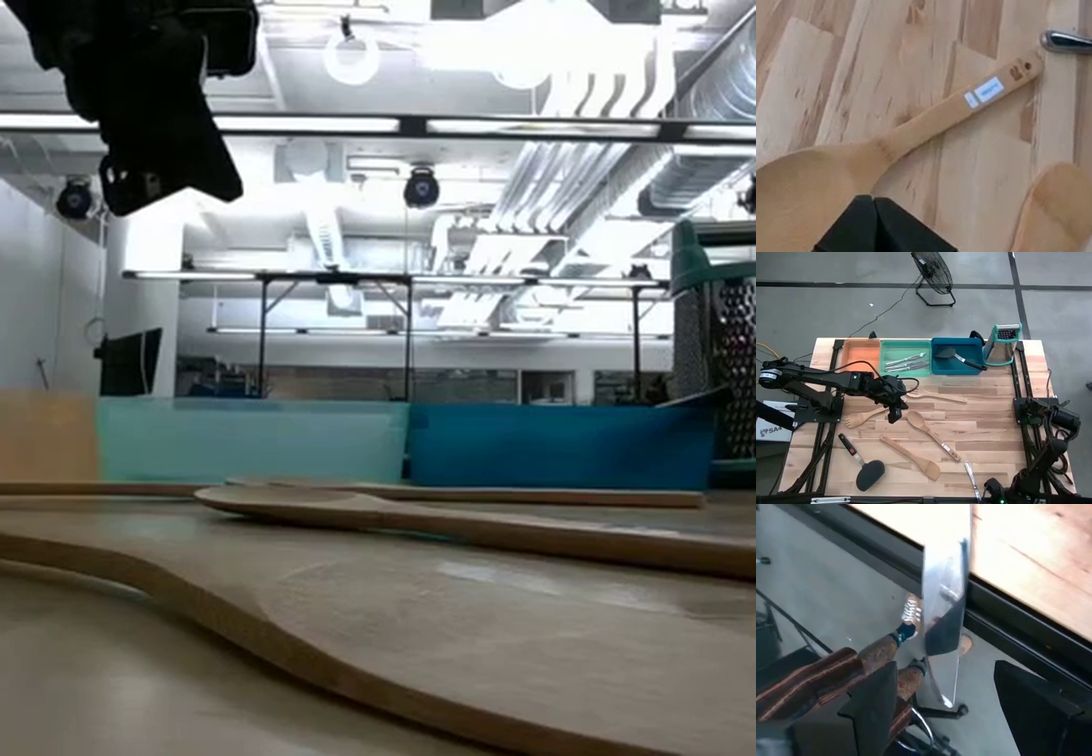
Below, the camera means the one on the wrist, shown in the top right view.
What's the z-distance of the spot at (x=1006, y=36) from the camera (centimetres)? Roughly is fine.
40
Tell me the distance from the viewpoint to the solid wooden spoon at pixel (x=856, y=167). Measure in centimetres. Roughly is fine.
27
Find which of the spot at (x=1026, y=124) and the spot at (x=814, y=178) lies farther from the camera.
spot at (x=1026, y=124)
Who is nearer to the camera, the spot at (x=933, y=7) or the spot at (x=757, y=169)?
spot at (x=757, y=169)
